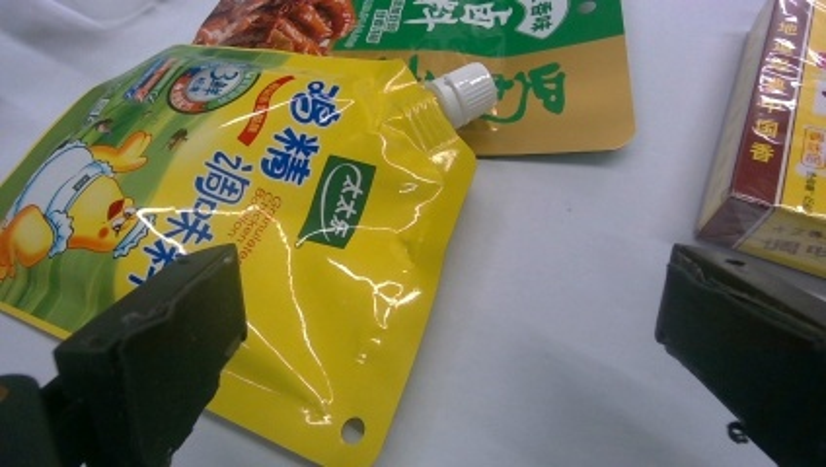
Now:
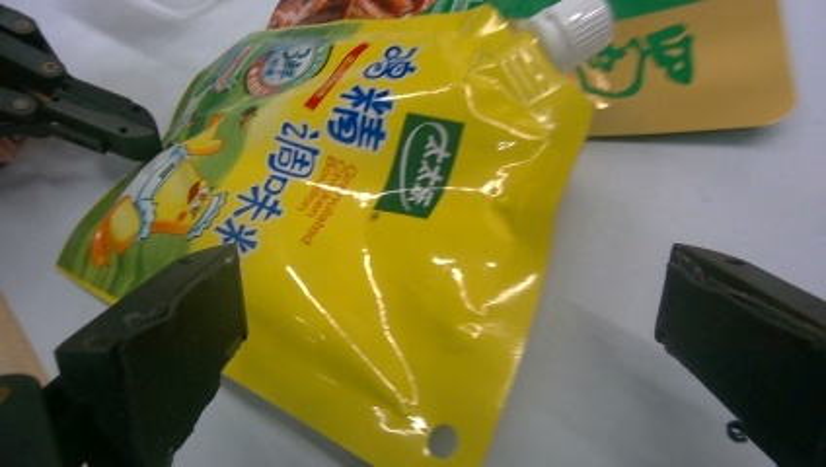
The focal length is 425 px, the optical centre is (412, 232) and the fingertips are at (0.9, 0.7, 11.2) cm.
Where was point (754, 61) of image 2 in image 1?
[608, 97]
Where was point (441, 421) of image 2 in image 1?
[352, 415]
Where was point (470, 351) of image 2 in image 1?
[376, 359]
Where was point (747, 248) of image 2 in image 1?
[598, 249]
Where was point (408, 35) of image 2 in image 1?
[330, 75]
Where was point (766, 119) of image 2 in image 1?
[615, 144]
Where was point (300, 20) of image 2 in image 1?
[225, 39]
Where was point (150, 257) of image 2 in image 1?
[69, 273]
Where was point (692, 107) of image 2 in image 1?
[561, 133]
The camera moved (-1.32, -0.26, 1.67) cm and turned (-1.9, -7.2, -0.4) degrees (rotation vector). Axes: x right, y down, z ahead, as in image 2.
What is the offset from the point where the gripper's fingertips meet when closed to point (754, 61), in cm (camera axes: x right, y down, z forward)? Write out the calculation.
Match in image 1: (608, 97)
Lens distortion: small
Corrected for the turn = (608, 97) rotated by (1.9, 7.2, 0.4) degrees = (681, 73)
Parallax in x = 681 − 754 = -73 px
Pixels from centre = 681 − 412 = 269 px
Depth = (focal length × move right − pixels from centre × move ahead) ÷ parallax = (425 × (-1.32) − 269 × 1.67) ÷ (-73) = (-561 − 449.23) ÷ (-73) = -1010.23 ÷ (-73) = 13.8 cm
Right of the camera ≈ 11.3 cm
Down from the camera ≈ -5.6 cm
Offset = (right, down, depth) − fingertips = (11.3, -5.6, 13.8) − (0.9, 0.7, 11.2) = (10.4, -6.3, 2.6) cm
Is that point where the fingertips would close? no
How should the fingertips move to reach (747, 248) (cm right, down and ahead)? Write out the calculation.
Match in image 1: (598, 249)
Lens distortion: small
Corrected for the turn = (598, 249) rotated by (1.9, 7.2, 0.4) degrees = (665, 237)
Parallax in x = 665 − 747 = -82 px
Pixels from centre = 665 − 412 = 253 px
Depth = (focal length × move right − pixels from centre × move ahead) ÷ parallax = (425 × (-1.32) − 253 × 1.67) ÷ (-82) = (-561 − 422.51) ÷ (-82) = -983.51 ÷ (-82) = 12.0 cm
Right of the camera ≈ 9.6 cm
Down from the camera ≈ 0.4 cm
Offset = (right, down, depth) − fingertips = (9.6, 0.4, 12.0) − (0.9, 0.7, 11.2) = (8.7, -0.3, 0.8) cm
Is that point where the fingertips would close? no
